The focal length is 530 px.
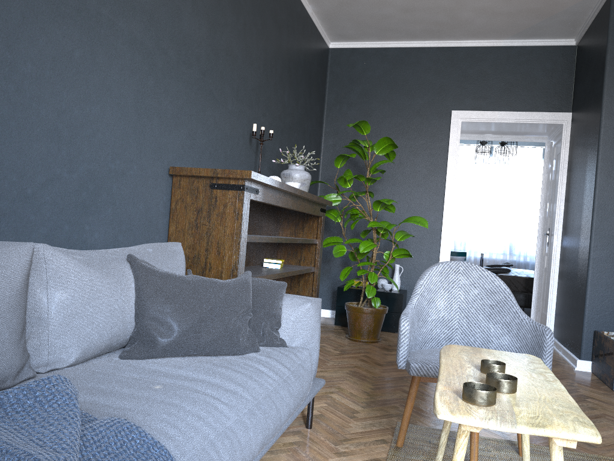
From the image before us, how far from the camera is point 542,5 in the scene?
455 centimetres

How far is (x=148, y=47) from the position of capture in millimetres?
2494

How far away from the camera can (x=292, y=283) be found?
4479 millimetres

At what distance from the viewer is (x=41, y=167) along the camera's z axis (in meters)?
1.91

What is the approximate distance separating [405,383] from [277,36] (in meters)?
2.79

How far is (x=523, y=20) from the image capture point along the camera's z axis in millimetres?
4889

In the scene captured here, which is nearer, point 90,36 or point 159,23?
point 90,36

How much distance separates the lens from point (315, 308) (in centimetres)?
235

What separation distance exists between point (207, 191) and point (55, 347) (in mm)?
1302

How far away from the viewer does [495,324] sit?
7.98ft

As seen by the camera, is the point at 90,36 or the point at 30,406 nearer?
the point at 30,406

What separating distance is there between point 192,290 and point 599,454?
1959 mm

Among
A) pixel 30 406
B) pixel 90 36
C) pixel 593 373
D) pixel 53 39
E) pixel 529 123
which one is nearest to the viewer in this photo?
pixel 30 406

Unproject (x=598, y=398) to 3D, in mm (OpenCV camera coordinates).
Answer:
(1834, 1003, 3350)

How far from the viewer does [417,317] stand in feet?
7.80

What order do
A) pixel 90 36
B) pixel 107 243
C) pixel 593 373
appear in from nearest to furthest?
pixel 90 36, pixel 107 243, pixel 593 373

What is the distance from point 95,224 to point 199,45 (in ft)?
4.28

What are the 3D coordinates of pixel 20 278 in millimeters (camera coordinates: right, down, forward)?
(-751, 104, 1391)

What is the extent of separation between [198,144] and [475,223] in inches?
304

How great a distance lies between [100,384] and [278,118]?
3.27 meters

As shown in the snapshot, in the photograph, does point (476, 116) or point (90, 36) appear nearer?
point (90, 36)

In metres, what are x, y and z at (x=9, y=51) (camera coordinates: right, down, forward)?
(-0.97, -0.61, 1.73)

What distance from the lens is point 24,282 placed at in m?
1.41
